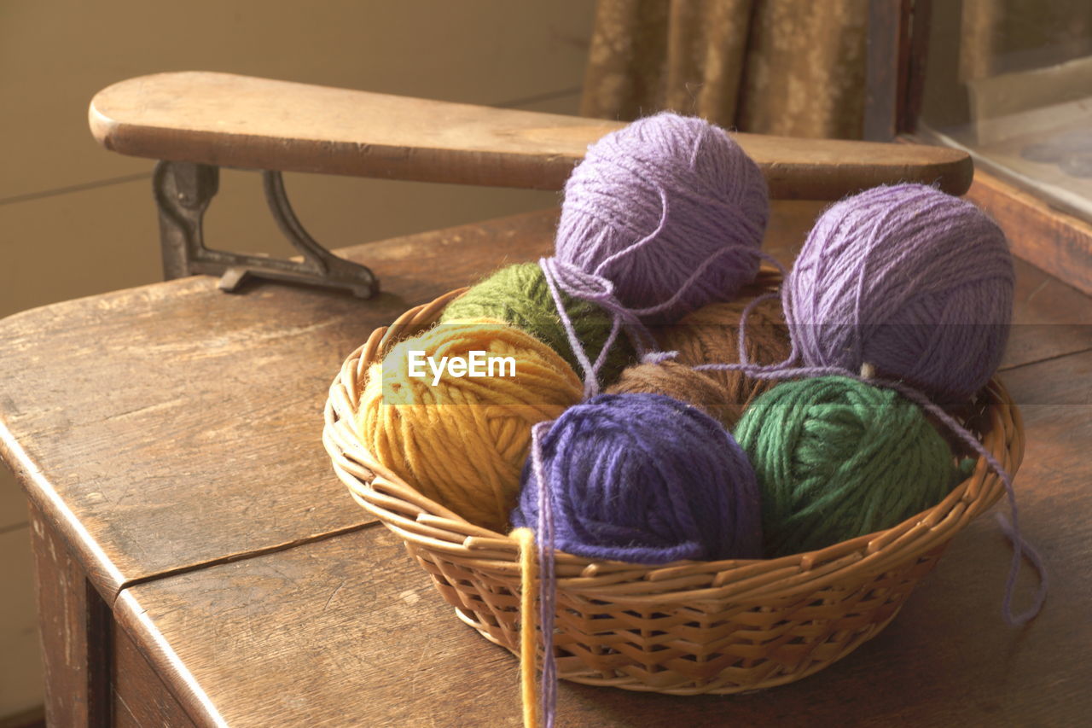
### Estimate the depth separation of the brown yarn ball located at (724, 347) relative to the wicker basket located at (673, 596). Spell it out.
Nineteen centimetres

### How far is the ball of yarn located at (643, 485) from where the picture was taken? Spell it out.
Seventy centimetres

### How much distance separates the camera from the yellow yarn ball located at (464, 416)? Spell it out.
Seventy-five centimetres

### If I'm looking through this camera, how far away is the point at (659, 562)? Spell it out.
Sixty-nine centimetres

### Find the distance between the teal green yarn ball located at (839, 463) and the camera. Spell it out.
Seventy-four centimetres

